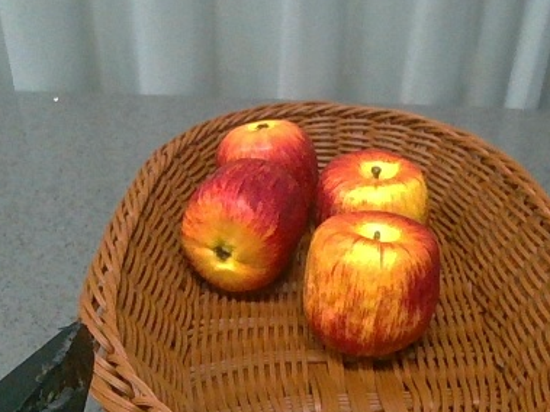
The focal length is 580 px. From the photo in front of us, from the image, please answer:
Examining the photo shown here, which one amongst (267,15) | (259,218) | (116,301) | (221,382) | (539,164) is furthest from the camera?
(267,15)

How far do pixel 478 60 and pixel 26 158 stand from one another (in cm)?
49.4

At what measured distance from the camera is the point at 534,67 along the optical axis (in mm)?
639

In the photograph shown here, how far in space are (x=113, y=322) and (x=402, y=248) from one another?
0.128 metres

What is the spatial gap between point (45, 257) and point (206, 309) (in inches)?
5.16

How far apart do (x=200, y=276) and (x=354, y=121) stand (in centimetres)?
18.1

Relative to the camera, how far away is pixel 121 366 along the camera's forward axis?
20.3 cm

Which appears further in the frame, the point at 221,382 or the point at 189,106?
the point at 189,106

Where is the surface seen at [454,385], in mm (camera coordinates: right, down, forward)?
(85, 85, 273)

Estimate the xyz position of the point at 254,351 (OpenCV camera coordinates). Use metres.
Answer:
(-0.010, 0.074, 0.292)

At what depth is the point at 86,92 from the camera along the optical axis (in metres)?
0.705

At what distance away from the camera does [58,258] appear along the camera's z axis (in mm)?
379

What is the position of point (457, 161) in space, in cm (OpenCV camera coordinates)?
(12.6, -3.1, 40.0)

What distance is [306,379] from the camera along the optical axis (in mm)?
275

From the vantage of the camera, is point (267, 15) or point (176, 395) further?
point (267, 15)

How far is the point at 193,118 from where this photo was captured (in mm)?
606

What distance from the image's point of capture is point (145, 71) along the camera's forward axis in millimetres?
662

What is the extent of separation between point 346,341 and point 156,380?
89 millimetres

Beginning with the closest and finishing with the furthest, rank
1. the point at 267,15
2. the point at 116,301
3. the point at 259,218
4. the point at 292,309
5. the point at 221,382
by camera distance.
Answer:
the point at 116,301
the point at 221,382
the point at 259,218
the point at 292,309
the point at 267,15

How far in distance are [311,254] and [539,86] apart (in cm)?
49.6

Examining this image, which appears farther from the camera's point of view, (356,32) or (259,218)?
(356,32)

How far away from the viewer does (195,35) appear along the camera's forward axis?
0.655 metres

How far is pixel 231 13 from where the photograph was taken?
25.94 inches
